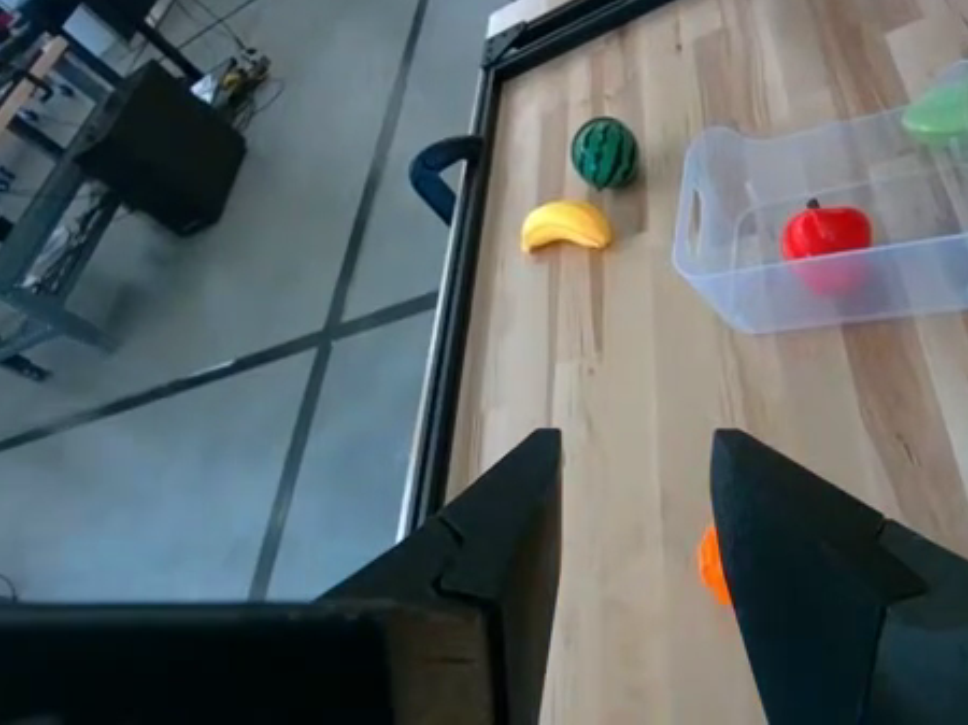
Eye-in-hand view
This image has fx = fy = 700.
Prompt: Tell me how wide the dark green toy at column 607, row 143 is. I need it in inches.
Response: 2.2

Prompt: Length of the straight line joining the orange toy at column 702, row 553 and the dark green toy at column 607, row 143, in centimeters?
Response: 36.0

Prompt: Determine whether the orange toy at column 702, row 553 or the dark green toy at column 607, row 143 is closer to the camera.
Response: orange toy

